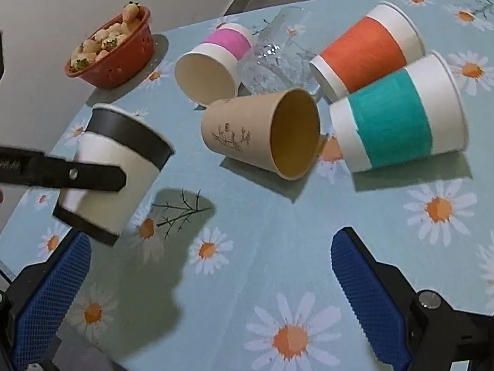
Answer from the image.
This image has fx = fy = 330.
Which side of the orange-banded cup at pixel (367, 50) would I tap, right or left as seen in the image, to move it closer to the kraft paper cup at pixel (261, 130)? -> right
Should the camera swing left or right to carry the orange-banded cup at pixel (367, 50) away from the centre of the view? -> left
